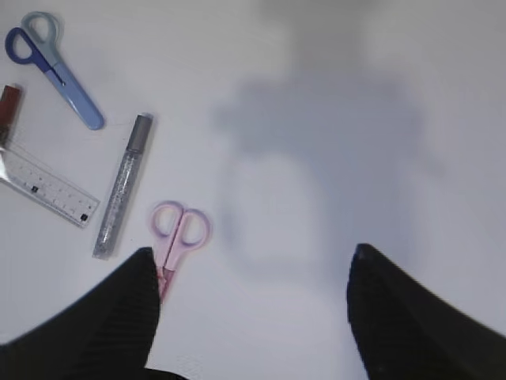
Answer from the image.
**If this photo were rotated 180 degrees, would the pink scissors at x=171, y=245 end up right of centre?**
yes

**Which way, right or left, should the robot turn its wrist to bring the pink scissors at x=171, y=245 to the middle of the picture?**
left

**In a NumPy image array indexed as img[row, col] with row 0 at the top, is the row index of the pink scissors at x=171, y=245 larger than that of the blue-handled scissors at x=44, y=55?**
yes

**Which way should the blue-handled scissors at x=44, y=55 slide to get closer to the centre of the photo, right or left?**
right

